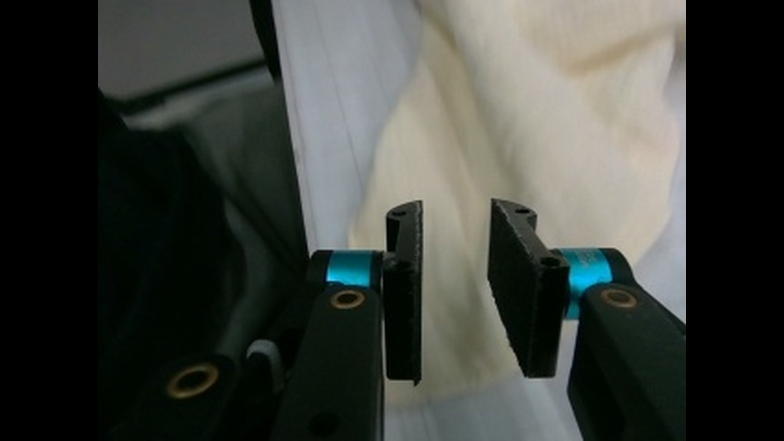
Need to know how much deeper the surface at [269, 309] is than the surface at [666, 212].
12.1cm.

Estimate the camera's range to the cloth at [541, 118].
16.1cm.

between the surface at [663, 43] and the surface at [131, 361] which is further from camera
The surface at [131, 361].

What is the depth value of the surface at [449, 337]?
13.1cm.

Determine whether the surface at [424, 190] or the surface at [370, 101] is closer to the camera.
The surface at [424, 190].

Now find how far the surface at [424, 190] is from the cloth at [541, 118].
5.7cm.

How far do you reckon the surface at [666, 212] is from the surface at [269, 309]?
22.2cm.

